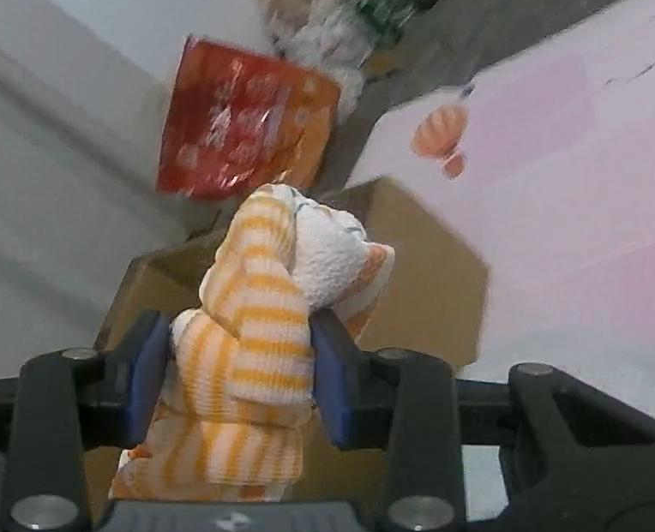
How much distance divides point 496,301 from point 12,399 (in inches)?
15.76

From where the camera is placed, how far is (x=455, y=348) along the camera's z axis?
42.8 cm

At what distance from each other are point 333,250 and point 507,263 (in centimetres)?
34.2

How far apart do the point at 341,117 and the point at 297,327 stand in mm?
1657

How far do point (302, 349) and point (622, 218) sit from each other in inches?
13.29

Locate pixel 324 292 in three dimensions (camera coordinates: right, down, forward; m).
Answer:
(-0.001, 0.006, 0.141)

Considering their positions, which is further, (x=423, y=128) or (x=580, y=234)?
(x=423, y=128)

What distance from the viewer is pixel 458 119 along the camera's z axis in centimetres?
60.4

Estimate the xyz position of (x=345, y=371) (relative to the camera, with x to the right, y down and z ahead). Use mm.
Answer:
(3, 17, 107)

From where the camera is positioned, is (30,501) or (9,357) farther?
(9,357)

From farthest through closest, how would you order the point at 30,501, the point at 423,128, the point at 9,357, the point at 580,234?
1. the point at 9,357
2. the point at 423,128
3. the point at 580,234
4. the point at 30,501

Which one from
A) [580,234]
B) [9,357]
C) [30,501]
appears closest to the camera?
[30,501]

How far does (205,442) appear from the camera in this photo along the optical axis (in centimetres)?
13.1

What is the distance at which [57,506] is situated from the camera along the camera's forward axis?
0.060m

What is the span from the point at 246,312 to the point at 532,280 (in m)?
0.339

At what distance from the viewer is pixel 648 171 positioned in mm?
398

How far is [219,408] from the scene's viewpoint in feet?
0.428

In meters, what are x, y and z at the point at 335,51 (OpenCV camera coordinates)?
(0.032, -0.597, 1.760)

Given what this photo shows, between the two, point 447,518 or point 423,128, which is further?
point 423,128

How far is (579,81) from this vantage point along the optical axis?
1.637ft

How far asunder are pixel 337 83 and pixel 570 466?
1.721 metres

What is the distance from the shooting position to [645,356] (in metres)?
0.336

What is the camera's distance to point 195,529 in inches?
2.39
